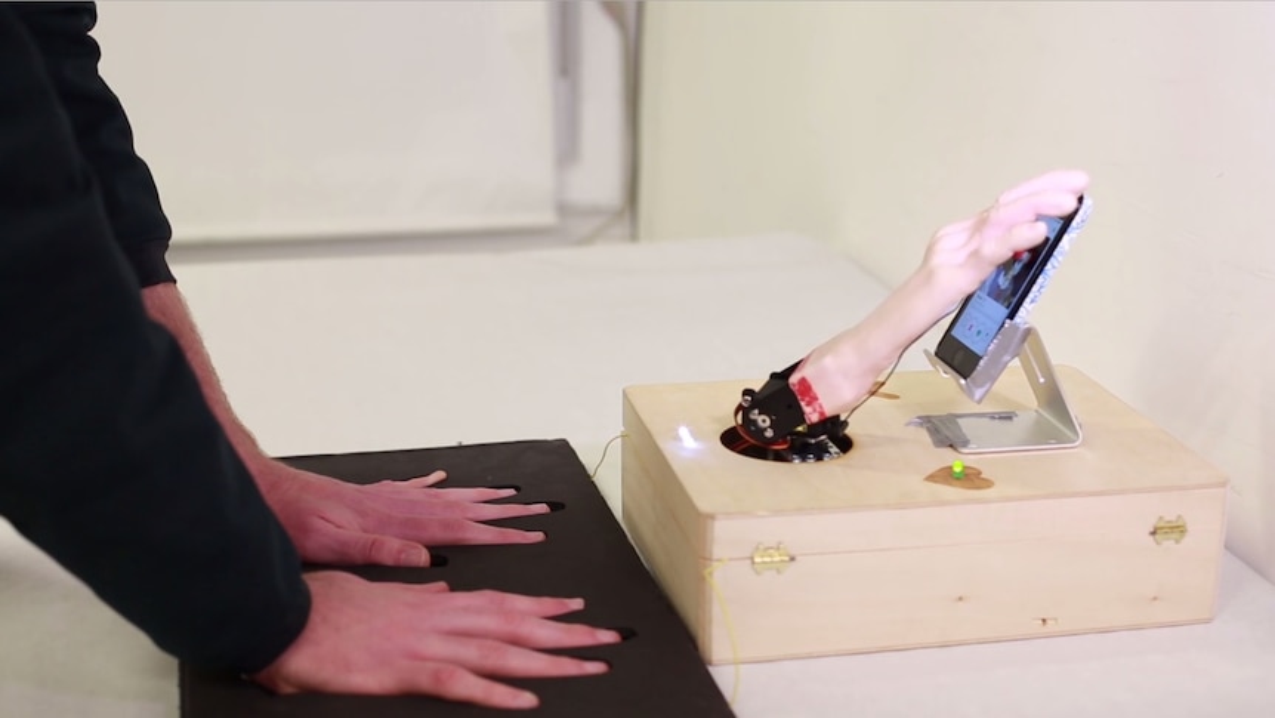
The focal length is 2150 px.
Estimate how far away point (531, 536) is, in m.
1.34
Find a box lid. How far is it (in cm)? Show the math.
Position in the image: (913, 452)
Opposite edges: (660, 452), (1223, 478)
Apparent size = √((1223 - 660)² + (478 - 452)²) = 564 px
Actual size ≈ 33.9 cm
Depth = focal length × actual size / apparent size = 2150 × 33.9 / 564 = 129.2 cm
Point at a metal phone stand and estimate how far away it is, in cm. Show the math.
Position in the image: (1012, 424)
Opposite edges: (984, 357), (1043, 449)
Apparent size = √((1043 - 984)² + (449 - 357)²) = 109 px
Actual size ≈ 6.8 cm
Depth = focal length × actual size / apparent size = 2150 × 6.8 / 109 = 134.1 cm
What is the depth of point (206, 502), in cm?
108.6
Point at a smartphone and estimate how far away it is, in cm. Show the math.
Position in the image: (1008, 295)
Opposite edges: (945, 363), (1089, 202)
Apparent size = √((1089 - 945)² + (363 - 202)²) = 216 px
Actual size ≈ 12.9 cm
Depth = focal length × actual size / apparent size = 2150 × 12.9 / 216 = 128.4 cm
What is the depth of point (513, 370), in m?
1.75
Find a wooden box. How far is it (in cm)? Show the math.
Position in the image: (919, 527)
Opposite edges: (626, 523), (1221, 532)
Apparent size = √((1221 - 626)² + (532 - 523)²) = 595 px
Actual size ≈ 34.9 cm
Depth = focal length × actual size / apparent size = 2150 × 34.9 / 595 = 126.1 cm
